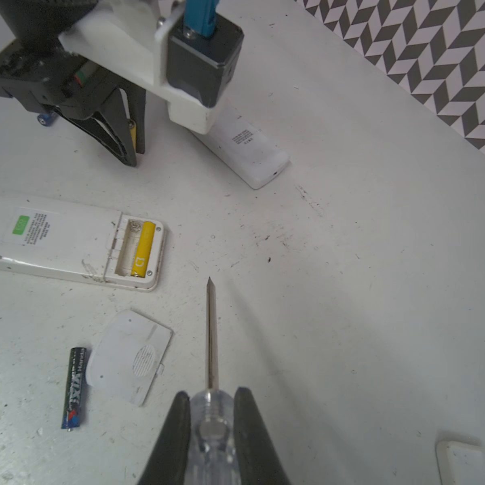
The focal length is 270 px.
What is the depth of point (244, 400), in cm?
8.1
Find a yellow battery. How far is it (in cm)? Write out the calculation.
Position in the image: (148, 228)
Endpoints: (137, 276), (150, 221)
Apparent span = √((150 − 137)² + (276 − 221)²) = 57 px
Actual span ≈ 4.3 cm
Depth = focal length × actual span / apparent span = 270 × 4.3 / 57 = 20.4 cm
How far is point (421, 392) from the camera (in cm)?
19.8
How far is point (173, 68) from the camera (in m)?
0.140
